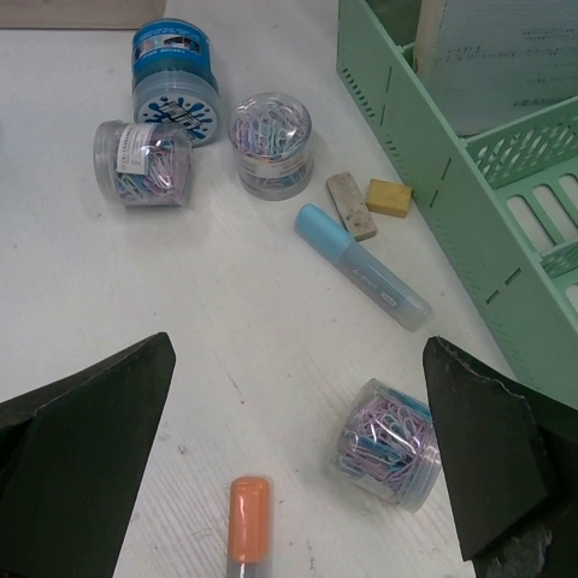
In the picture, would the blue marker seen at <323, 234> be moved right or left to get to the blue jar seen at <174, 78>?
left

the move from the blue marker seen at <323, 234> to the orange-capped marker seen at <251, 493> in camera left/right, up/down, forward/back? (in inches) Use signs: + is right and up and forward.
[-1.7, -6.3, -2.2]

